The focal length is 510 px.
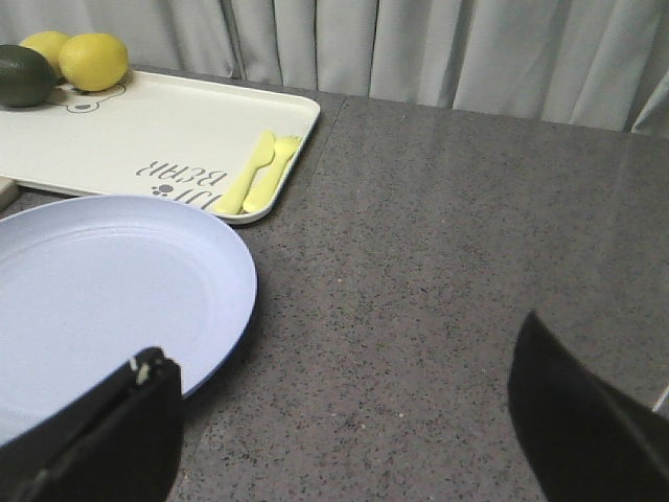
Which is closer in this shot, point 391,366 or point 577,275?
point 391,366

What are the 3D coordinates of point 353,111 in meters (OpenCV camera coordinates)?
(0.029, -0.162, 0.656)

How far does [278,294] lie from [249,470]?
0.138m

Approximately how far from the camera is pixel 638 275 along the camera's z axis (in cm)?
44.1

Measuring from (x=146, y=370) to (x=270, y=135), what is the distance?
49.7 cm

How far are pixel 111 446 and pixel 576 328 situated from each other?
0.375 m

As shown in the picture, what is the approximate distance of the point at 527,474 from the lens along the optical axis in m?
0.297

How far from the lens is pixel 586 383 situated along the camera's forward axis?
90 mm

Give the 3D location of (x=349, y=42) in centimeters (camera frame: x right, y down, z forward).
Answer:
(2.3, -25.0, 65.8)

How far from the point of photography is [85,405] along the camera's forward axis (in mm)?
88

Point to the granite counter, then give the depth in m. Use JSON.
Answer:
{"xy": [439, 261], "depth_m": 0.437}

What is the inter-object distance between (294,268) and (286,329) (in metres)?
0.066

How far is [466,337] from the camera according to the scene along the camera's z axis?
37.3cm

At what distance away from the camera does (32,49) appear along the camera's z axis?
605mm

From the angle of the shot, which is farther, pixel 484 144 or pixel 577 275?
pixel 484 144

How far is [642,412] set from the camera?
3.18 inches

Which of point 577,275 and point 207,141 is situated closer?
point 577,275

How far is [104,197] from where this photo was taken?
0.425 m
